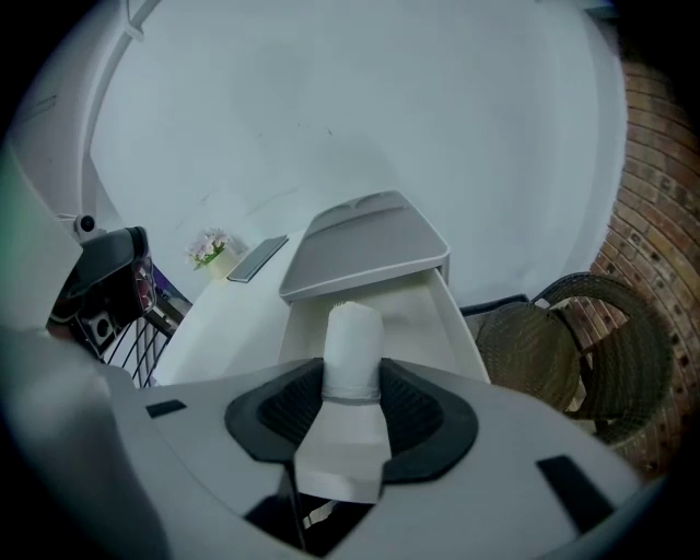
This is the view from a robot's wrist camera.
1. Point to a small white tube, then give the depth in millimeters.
(352, 348), 98 mm
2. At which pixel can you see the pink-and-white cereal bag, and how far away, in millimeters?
This photo doesn't show any pink-and-white cereal bag.
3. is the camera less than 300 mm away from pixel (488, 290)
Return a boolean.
false
